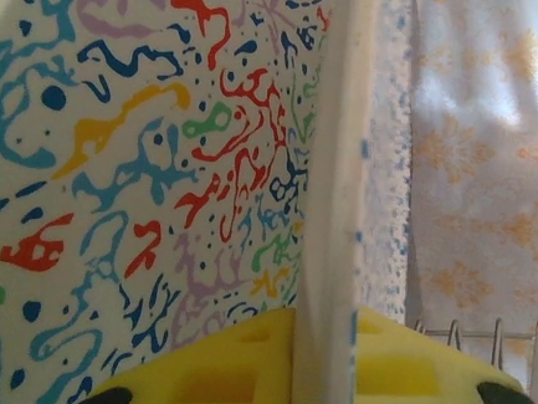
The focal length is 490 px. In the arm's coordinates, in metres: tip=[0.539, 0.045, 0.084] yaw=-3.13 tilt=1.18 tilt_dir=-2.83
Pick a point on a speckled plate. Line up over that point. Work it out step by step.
Speckled plate: pixel (116, 159)
Spot straight below the gripper: (128, 287)
Error right in the image ≈ -0.002 m
Error up in the image ≈ 0.031 m
Image right, in the arm's axes = (cos(yaw), sin(yaw)) = (cos(-3.13), sin(-3.13)) = (-1.000, -0.012)
Image up, in the arm's axes = (-sin(yaw), cos(yaw)) = (0.012, -1.000)
Move = error right · image right + error up · image up = -0.002 · (-1.000, -0.012) + 0.031 · (0.012, -1.000) = (0.002, -0.031) m
Goal = tip + move = (0.539, 0.045) + (0.002, -0.031) = (0.541, 0.014) m
Distance to move = √(0.002² + (-0.031)²) = 0.031 m
Already lined up (within 0.02 m)? 0.031 ≥ 0.02, so no
